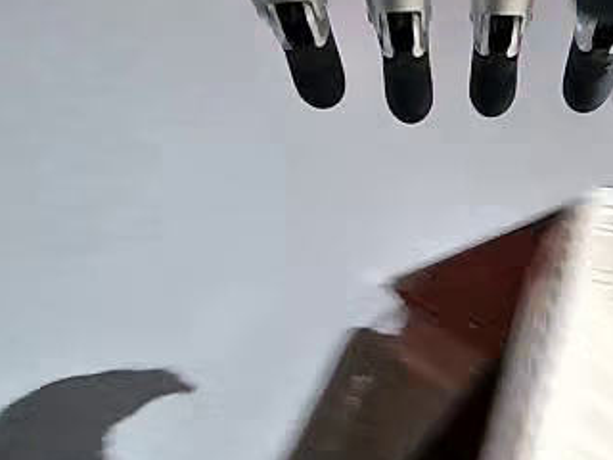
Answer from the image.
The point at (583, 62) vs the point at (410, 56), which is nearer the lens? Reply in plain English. The nearer one is the point at (583, 62).
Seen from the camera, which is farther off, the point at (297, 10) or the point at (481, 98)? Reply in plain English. The point at (481, 98) is farther.
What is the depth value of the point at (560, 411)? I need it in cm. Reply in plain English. It's about 22.4 centimetres away.
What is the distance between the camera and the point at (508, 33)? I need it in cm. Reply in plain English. Approximately 16.9 centimetres.
